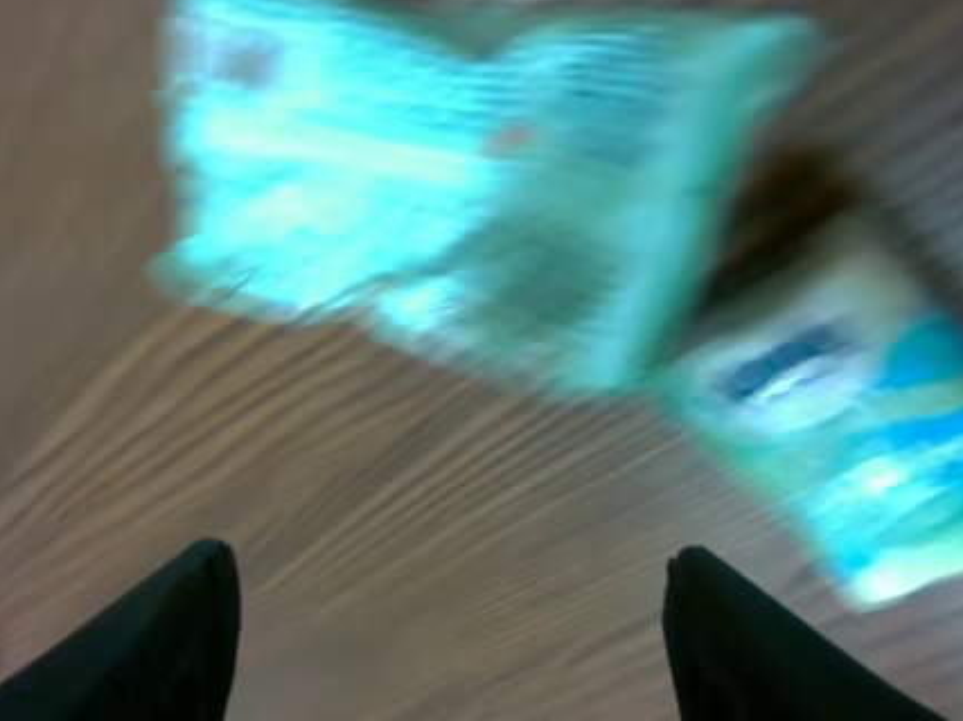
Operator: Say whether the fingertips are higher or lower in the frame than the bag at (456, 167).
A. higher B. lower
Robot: B
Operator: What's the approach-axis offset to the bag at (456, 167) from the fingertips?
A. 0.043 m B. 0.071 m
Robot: B
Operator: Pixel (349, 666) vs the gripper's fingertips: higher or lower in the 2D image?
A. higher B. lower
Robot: B
